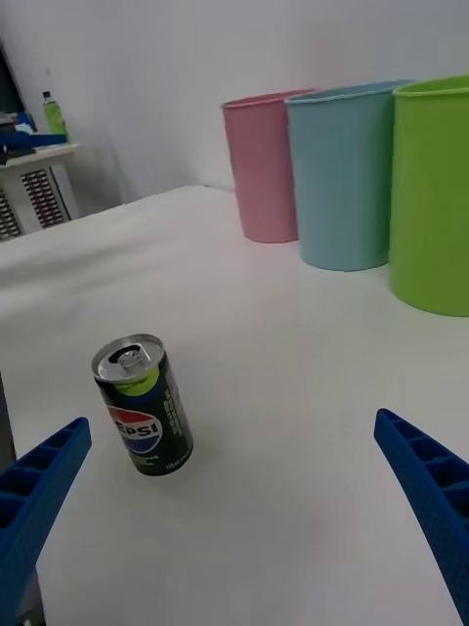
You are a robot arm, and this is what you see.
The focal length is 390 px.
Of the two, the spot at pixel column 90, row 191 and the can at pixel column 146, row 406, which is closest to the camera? Closer: the can at pixel column 146, row 406
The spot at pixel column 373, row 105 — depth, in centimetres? Its depth is about 42.4 cm.
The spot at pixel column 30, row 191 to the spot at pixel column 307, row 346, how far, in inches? About 132.9 in apart.
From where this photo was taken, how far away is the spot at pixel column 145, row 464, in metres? 0.294 m or so.
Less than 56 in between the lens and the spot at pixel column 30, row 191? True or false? False.
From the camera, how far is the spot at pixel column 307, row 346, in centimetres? 41.1 cm.
